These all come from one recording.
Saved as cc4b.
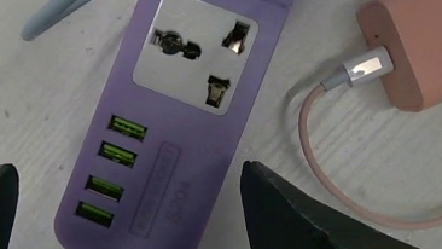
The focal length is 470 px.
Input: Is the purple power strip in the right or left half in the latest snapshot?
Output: left
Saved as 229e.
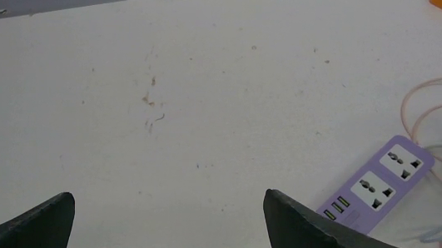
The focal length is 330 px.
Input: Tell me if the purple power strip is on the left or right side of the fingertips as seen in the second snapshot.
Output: right
